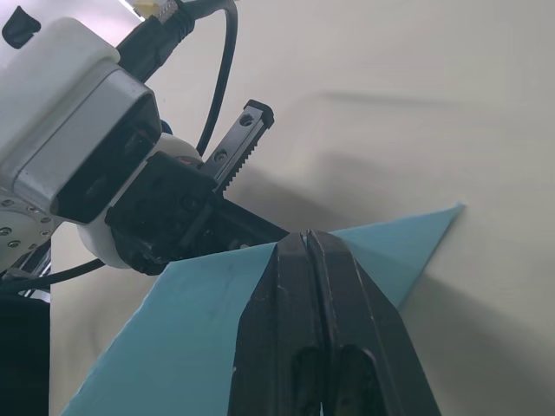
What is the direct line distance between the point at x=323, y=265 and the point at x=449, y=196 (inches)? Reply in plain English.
3.2 inches
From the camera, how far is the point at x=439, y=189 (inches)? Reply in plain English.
It's about 5.2 inches away.
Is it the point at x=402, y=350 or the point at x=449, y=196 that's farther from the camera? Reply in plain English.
The point at x=449, y=196 is more distant.
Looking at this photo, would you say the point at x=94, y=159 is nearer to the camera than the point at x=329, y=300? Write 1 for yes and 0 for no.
0
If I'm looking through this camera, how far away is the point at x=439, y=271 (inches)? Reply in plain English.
Its depth is about 4.5 inches.
